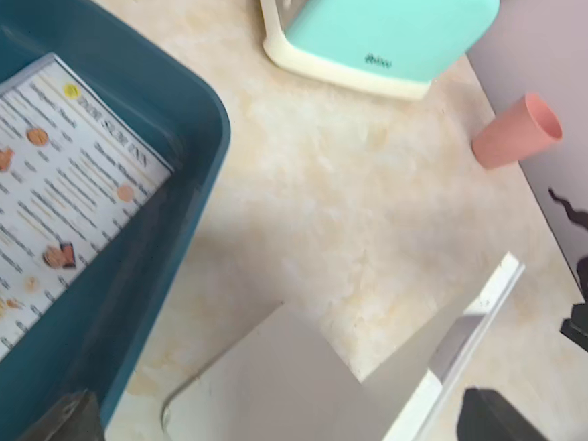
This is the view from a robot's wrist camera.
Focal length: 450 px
Does the pink cup lie within pixel columns width / 2 to width? -> yes
Suppose the image is cut down the middle and the two halves trade places. Would the pink cup then sit in the right-hand half? -> no
